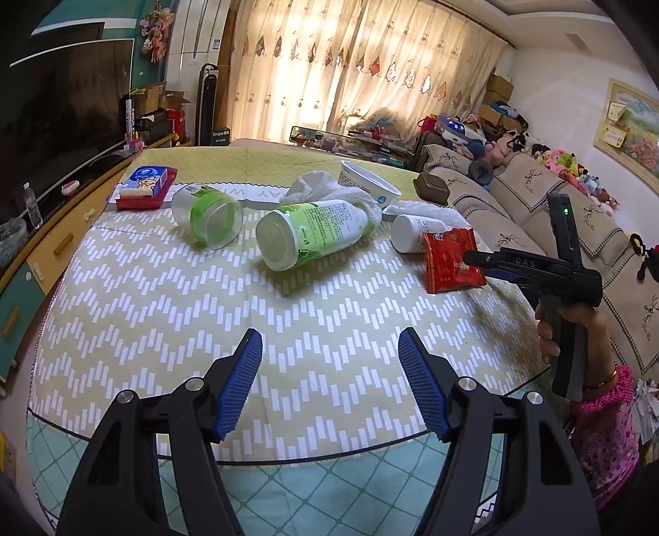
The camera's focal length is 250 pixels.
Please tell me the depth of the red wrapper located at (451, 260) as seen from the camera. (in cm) 27.9 centimeters
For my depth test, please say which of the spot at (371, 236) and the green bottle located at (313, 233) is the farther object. the spot at (371, 236)
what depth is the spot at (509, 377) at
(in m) 0.200 meters
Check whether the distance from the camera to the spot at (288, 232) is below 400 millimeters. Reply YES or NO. YES
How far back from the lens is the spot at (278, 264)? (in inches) 8.3 inches
